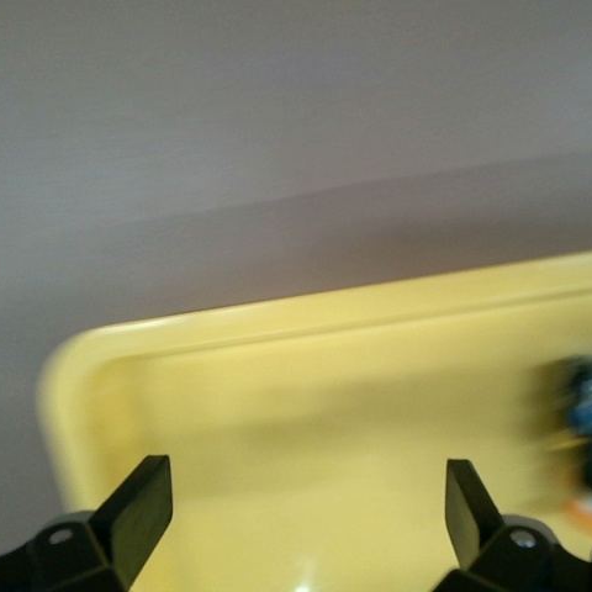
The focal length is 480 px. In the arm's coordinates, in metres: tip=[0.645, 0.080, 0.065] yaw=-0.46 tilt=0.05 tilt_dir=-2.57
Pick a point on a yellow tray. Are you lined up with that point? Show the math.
Yellow tray: at (310, 416)
Where the gripper would land: (324, 398)
Gap right in the image ~ -0.008 m
Gap up in the image ~ -0.009 m
Image right, in the arm's axes = (cos(yaw), sin(yaw)) = (cos(-0.46), sin(-0.46)) = (0.896, -0.444)
Image up, in the arm's axes = (-sin(yaw), cos(yaw)) = (0.444, 0.896)
Move = gap right * image right + gap up * image up = -0.008 * (0.896, -0.444) + (-0.009) * (0.444, 0.896) = (-0.011, -0.005) m
Goal = tip + move = (0.645, 0.080) + (-0.011, -0.005) = (0.634, 0.075) m
Length of the move = sqrt((-0.011)**2 + (-0.005)**2) = 0.012 m
Lined up (within 0.02 m)? 0.012 < 0.02, so yes
